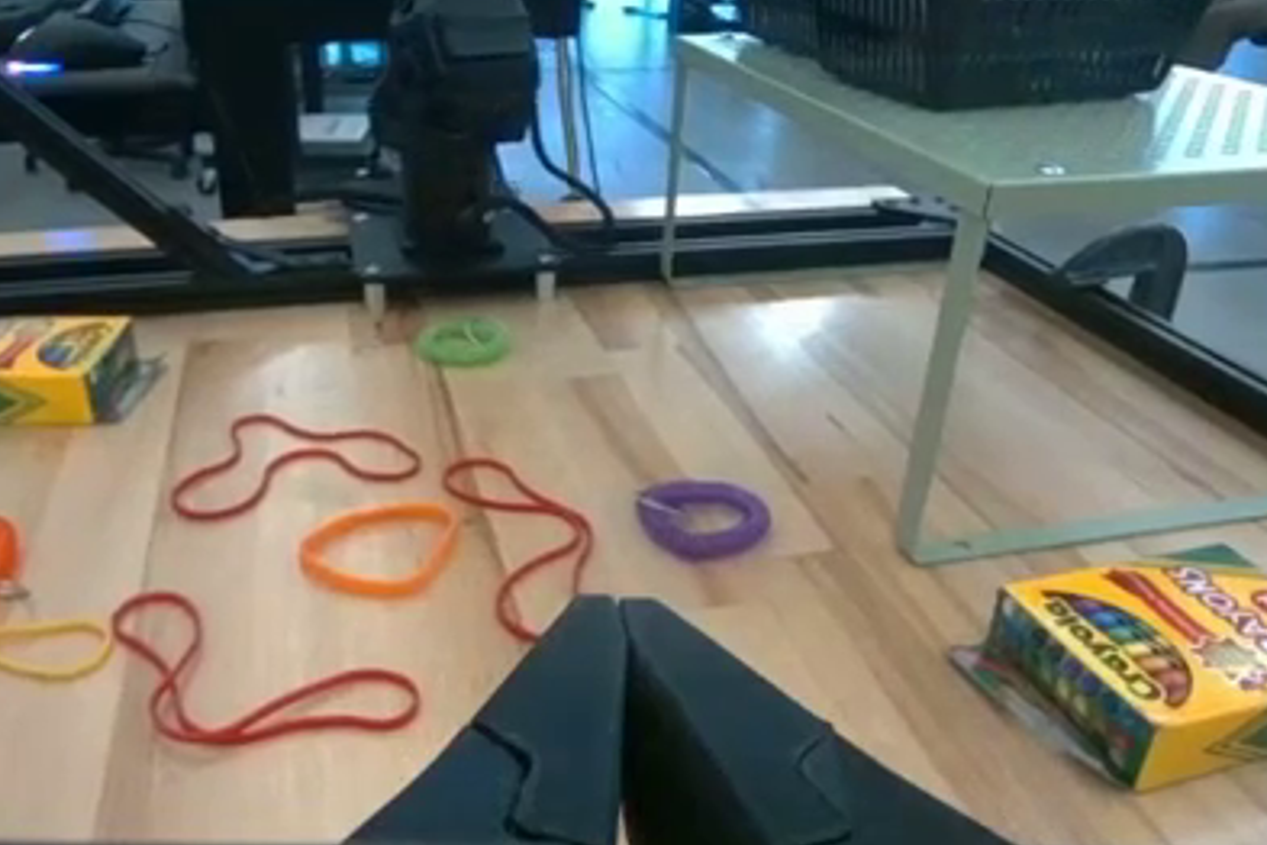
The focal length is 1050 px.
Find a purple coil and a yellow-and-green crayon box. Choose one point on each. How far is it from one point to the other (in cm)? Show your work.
Purple coil: pixel (688, 495), depth ≈ 45.3 cm
Yellow-and-green crayon box: pixel (1197, 666), depth ≈ 32.5 cm
Difference across the image ≈ 14.9 cm
Depth difference = 45.3 - 32.5 = 12.8 cm
Distance = √(difference across the image² + depth difference²) = √(14.9² + 12.8²) = 19.6 cm
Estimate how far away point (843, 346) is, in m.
0.60
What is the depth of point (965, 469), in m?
0.48
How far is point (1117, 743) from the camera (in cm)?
31.5
